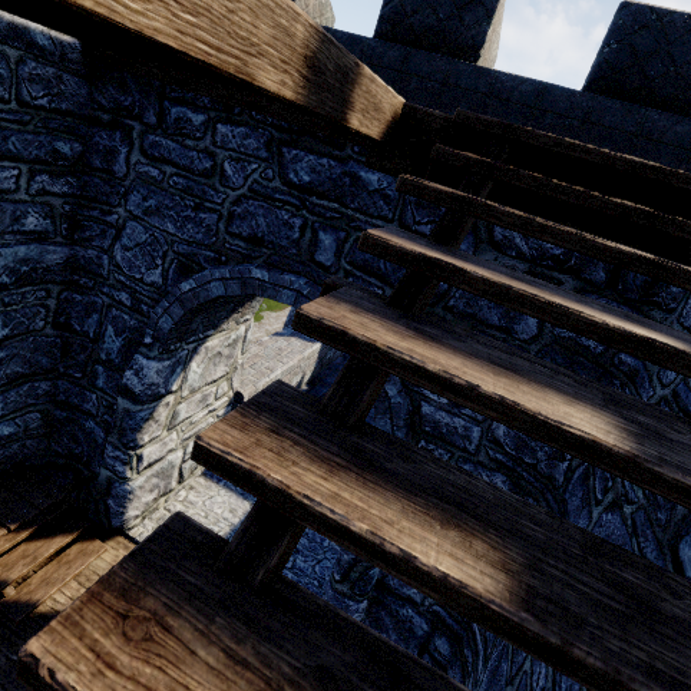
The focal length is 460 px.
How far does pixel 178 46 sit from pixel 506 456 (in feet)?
14.1

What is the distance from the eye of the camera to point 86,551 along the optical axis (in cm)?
618

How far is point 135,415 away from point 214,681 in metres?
5.49

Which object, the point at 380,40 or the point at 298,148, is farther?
the point at 380,40

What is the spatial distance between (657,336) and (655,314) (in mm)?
2599

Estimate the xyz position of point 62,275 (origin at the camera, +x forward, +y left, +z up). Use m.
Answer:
(5.59, 3.45, 0.88)

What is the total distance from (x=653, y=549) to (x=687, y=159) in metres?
3.97

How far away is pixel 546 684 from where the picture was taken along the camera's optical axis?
118 inches

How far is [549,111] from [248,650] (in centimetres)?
543

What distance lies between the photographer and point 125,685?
720 mm

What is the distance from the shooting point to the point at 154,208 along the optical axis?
16.6 ft

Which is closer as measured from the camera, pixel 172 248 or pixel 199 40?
pixel 199 40

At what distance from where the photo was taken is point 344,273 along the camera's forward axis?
4.46m

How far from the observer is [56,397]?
635cm

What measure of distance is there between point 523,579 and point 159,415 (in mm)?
5884

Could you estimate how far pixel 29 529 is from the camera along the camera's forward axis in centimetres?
579

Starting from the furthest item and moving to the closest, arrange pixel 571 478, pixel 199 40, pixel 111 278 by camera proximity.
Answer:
pixel 111 278, pixel 571 478, pixel 199 40

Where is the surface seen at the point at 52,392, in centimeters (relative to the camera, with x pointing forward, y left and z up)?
(627, 391, -58)

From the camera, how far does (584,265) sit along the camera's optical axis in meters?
3.70

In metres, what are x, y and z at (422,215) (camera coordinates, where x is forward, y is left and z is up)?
(4.04, -0.69, 1.19)

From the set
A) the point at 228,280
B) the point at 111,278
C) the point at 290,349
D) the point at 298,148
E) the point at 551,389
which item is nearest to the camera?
the point at 551,389

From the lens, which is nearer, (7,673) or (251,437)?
(251,437)

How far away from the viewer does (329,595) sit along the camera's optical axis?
5357 mm
